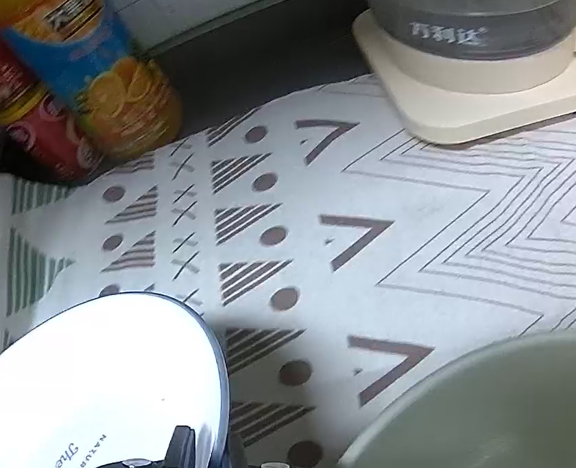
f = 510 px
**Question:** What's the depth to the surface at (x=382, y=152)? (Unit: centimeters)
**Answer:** 33

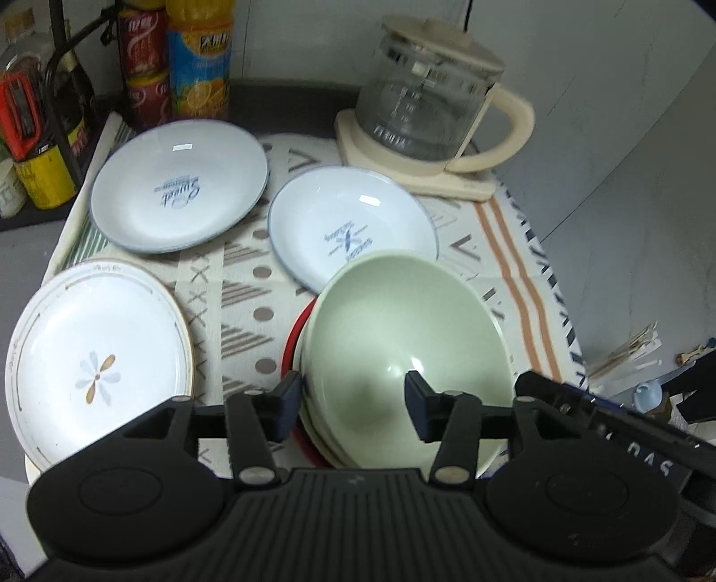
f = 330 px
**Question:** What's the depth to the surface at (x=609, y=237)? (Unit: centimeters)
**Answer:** 77

